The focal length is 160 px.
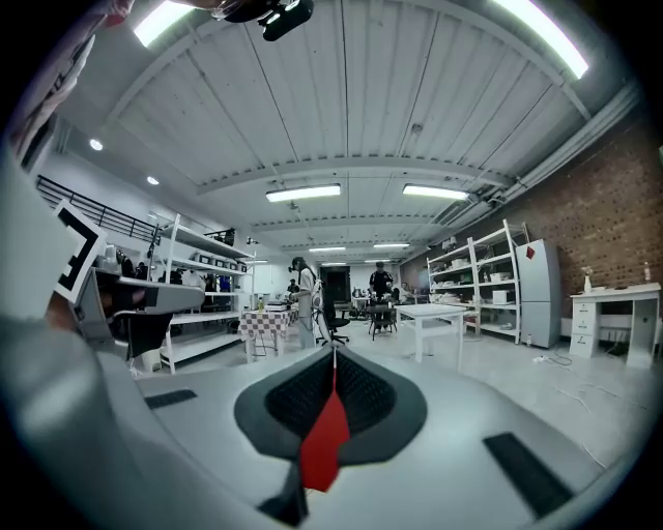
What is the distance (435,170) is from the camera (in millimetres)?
2008

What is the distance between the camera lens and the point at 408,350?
8.064ft

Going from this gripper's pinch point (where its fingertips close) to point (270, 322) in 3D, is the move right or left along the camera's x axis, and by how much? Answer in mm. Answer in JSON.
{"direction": "left", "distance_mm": 828}

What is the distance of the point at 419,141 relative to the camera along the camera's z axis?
5.664 feet

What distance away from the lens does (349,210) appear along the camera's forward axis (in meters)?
3.844

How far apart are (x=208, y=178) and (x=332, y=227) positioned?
3370 millimetres

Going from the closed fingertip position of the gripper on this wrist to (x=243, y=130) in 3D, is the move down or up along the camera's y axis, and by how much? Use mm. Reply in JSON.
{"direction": "up", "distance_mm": 1829}

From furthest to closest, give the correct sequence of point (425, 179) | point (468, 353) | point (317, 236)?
point (317, 236) → point (425, 179) → point (468, 353)

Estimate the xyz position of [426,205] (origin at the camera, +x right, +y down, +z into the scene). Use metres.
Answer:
(2.337, -1.512, 3.447)

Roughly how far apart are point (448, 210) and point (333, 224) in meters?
3.108

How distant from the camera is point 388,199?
3.291 metres

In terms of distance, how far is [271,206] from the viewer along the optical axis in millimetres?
3413

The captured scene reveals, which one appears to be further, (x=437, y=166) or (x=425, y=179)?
(x=425, y=179)

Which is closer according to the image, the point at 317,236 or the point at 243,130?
the point at 243,130

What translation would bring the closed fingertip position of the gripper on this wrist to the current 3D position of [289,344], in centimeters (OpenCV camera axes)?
(-94.3, 164.9, 296.1)

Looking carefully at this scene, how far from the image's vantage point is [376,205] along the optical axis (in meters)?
3.595

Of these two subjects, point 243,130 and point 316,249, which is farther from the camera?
point 316,249

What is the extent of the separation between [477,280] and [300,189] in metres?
3.940

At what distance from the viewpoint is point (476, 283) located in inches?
104.33

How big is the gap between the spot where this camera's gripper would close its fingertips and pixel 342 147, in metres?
2.572

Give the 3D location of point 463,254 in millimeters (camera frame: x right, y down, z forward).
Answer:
(3529, -302, 3501)

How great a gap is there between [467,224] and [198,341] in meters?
6.954

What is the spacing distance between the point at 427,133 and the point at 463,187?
1.805 meters

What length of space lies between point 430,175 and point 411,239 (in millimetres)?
3240

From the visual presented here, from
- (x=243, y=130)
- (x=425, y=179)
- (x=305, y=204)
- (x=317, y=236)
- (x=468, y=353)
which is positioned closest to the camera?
(x=243, y=130)

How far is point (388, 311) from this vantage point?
3.239 metres

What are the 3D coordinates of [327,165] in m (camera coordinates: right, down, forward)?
(-0.090, -1.542, 2.146)
